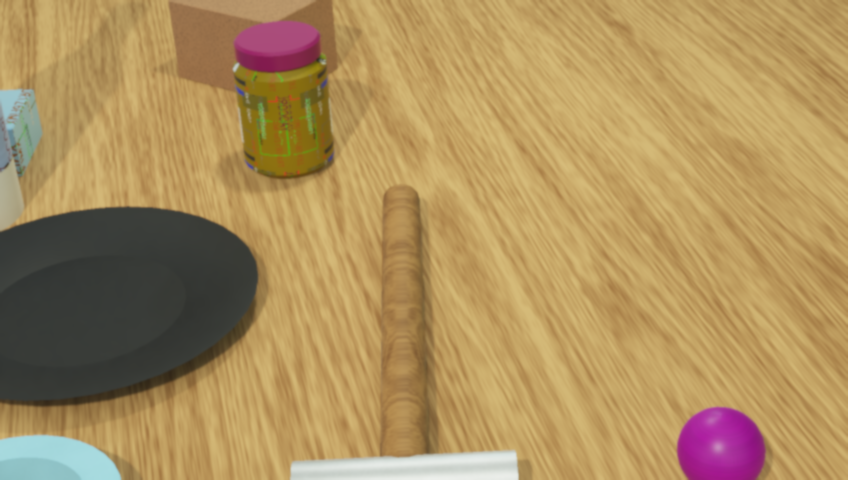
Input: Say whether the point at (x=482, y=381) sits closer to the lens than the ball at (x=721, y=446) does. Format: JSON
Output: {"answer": false}
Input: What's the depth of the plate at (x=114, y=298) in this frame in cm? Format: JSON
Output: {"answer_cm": 86.2}
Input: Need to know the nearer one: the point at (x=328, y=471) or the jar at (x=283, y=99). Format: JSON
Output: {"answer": "point at (x=328, y=471)"}
